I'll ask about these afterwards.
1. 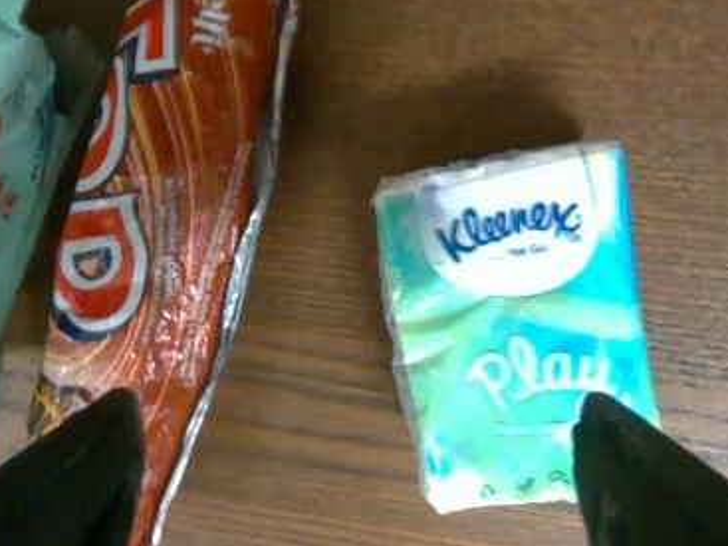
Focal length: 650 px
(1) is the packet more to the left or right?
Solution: Right
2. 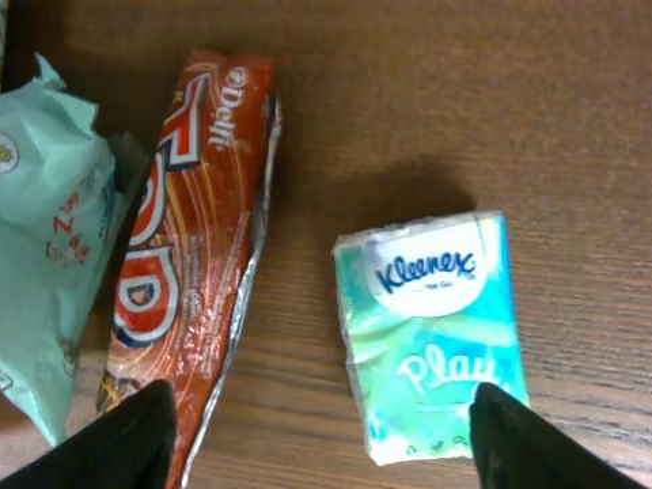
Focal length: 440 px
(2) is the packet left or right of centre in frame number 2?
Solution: Right
